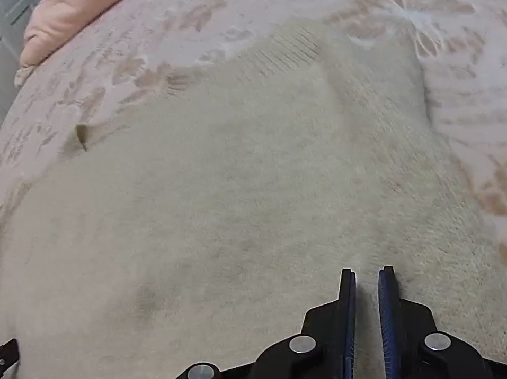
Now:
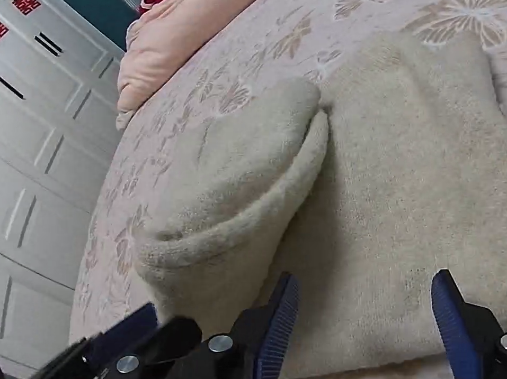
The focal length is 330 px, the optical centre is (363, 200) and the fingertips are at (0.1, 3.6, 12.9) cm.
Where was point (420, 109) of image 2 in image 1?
[332, 117]
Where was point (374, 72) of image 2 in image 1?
[284, 63]
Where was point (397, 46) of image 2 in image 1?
[318, 38]
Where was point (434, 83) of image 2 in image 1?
[359, 90]
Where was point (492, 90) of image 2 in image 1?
[424, 108]
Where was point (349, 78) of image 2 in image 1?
[254, 66]
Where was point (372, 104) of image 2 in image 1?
[276, 102]
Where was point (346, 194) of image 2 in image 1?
[230, 215]
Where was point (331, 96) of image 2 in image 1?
[229, 85]
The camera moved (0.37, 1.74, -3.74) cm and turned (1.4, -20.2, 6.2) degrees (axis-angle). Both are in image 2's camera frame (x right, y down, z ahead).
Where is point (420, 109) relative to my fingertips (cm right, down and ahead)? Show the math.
In image 1: (332, 117)
Lens distortion: too large to triangulate
Depth by eye ≈ 20.2 cm
Right of the camera ≈ 3.6 cm
Down from the camera ≈ -5.8 cm
From the fingertips = (right, down, depth) - fingertips = (3.6, -5.8, 20.2) - (0.1, 3.6, 12.9) = (3.5, -9.4, 7.3) cm
Is that point where the fingertips would close? no
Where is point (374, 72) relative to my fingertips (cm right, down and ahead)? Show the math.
In image 1: (284, 63)
Lens distortion: too large to triangulate
Depth by eye ≈ 25.1 cm
Right of the camera ≈ 0.9 cm
Down from the camera ≈ -10.3 cm
From the fingertips = (right, down, depth) - fingertips = (0.9, -10.3, 25.1) - (0.1, 3.6, 12.9) = (0.8, -13.9, 12.2) cm
Is that point where the fingertips would close? no
